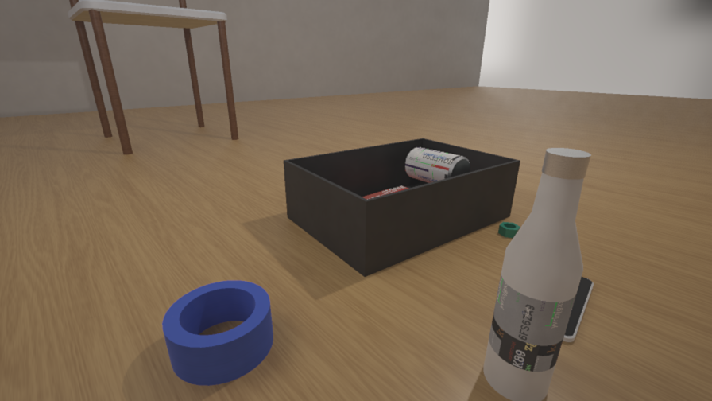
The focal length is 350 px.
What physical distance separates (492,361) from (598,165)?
3.346ft

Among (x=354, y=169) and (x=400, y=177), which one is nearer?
(x=354, y=169)

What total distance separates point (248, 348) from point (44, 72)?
2.49 meters

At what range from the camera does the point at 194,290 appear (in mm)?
399

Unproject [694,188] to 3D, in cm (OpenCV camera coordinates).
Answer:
(87.1, -3.0, 89.2)

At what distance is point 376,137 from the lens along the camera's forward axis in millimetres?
1484

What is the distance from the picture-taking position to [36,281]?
495 mm

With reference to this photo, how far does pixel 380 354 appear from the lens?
1.233 ft

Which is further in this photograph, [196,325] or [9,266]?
[9,266]

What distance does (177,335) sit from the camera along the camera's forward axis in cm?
33.4

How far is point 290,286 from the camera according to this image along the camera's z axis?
0.49 meters

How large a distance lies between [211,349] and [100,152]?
119.1 centimetres

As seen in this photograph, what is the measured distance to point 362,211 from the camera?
47.9 cm

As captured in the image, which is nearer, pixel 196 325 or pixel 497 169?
pixel 196 325

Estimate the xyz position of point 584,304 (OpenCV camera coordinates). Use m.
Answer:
(0.293, 0.133, 0.445)

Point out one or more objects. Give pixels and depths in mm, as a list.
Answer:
- bottle (538, 283): 278 mm
- nut (508, 229): 626 mm
- can (435, 165): 667 mm

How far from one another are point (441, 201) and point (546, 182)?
11.67 inches

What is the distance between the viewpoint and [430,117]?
2052 millimetres
